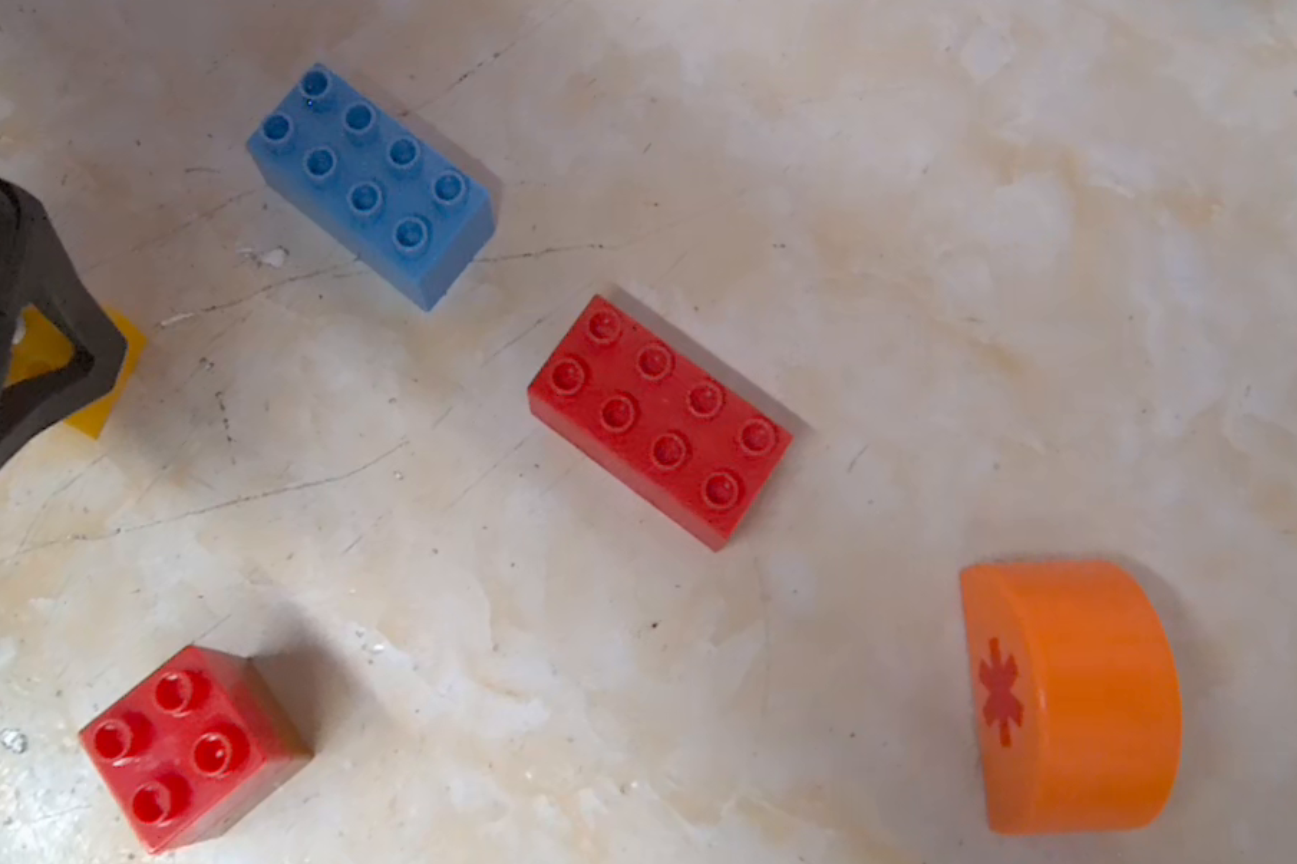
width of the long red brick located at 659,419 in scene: 4 centimeters.
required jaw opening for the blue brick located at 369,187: 4 centimeters.
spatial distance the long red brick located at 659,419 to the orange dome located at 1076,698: 12 centimeters.
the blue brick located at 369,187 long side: 7 centimeters.
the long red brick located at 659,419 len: 6 centimeters.
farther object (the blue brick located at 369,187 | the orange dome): The blue brick.
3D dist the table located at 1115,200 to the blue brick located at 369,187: 22 centimeters.
